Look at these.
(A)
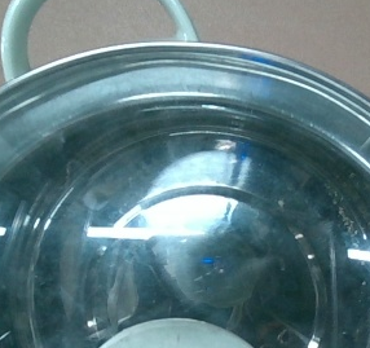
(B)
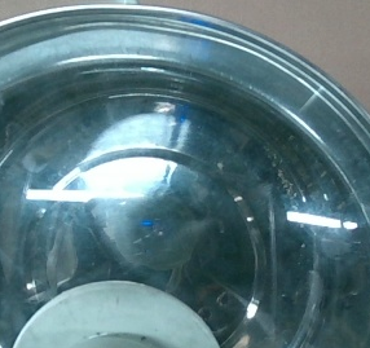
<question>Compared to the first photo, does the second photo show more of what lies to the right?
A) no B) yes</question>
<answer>B</answer>
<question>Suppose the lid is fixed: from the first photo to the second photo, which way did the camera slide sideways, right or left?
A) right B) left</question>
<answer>A</answer>
